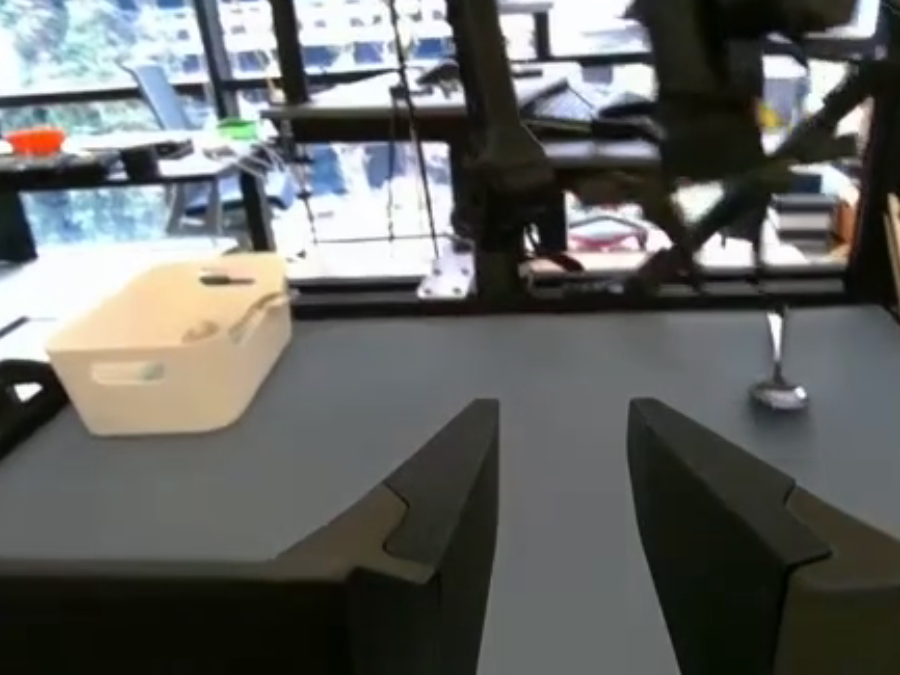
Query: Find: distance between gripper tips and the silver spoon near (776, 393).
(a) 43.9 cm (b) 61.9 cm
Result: a
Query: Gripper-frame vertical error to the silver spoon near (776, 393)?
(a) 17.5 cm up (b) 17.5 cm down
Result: b
